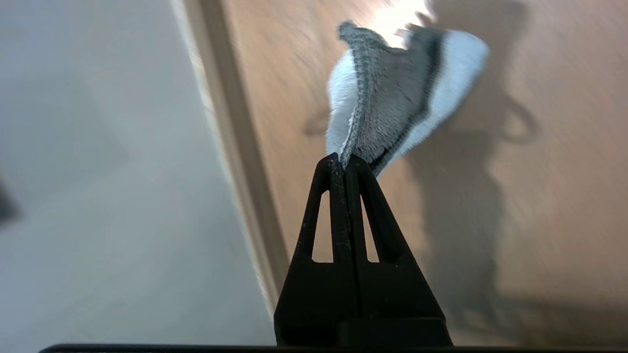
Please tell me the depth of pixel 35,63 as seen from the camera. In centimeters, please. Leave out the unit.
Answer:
22.6
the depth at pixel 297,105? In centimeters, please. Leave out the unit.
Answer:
43.7
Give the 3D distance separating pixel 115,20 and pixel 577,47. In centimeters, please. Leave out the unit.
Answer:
43.7
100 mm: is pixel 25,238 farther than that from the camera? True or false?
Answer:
true
